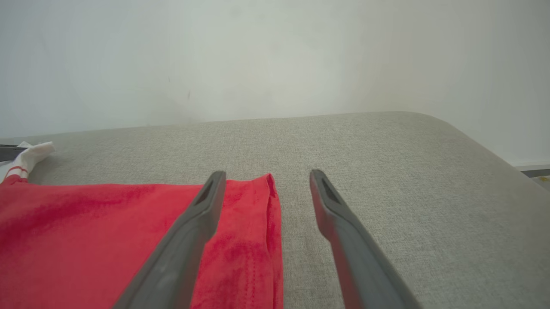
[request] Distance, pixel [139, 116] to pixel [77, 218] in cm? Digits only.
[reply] 39.4
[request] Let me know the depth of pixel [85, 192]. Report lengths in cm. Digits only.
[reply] 16.5
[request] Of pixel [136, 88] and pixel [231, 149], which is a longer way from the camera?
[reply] pixel [136, 88]
